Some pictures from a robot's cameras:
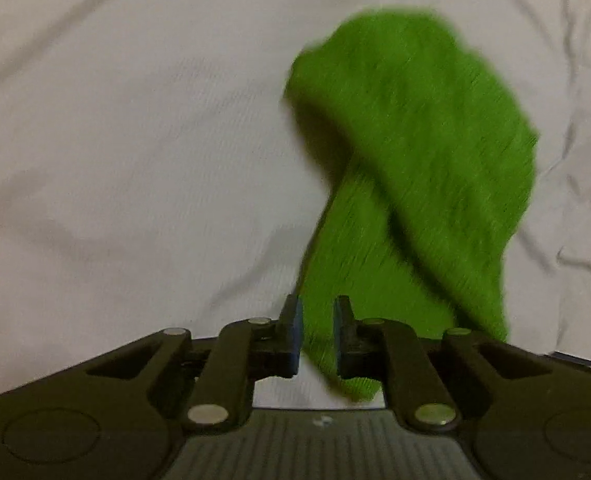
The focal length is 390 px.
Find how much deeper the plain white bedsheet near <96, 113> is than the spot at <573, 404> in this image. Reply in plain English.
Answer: Along the optical axis, the plain white bedsheet near <96, 113> lies beyond the spot at <573, 404> by 0.209 m.
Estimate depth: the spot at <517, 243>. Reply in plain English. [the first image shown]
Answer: Seen from the camera, the spot at <517, 243> lies at a depth of 0.400 m.
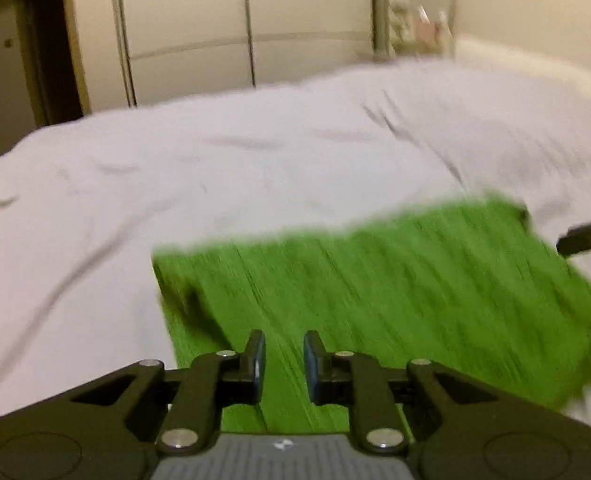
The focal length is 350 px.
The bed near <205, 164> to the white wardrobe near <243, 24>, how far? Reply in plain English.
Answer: A straight line from the bed near <205, 164> to the white wardrobe near <243, 24> would be 1.711 m long.
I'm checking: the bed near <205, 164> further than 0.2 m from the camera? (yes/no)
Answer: yes
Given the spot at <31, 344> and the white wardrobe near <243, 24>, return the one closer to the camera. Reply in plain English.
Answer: Depth-wise, of the spot at <31, 344> and the white wardrobe near <243, 24>, the nearer is the spot at <31, 344>.
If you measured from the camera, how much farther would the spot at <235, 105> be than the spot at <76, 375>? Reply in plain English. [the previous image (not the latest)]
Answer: The camera's distance to the spot at <235, 105> is greater than its distance to the spot at <76, 375> by 0.237 m.
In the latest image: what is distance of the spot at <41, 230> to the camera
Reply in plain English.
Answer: The spot at <41, 230> sits 0.406 m from the camera.
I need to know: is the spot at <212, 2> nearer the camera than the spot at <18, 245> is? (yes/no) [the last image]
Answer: no
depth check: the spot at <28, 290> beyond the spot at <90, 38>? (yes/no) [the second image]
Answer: no
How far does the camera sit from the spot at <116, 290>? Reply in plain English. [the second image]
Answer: From the look of it, the spot at <116, 290> is 0.303 m from the camera.
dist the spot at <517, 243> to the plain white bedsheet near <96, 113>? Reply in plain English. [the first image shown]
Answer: The plain white bedsheet near <96, 113> lies at a distance from the spot at <517, 243> of about 0.448 m.
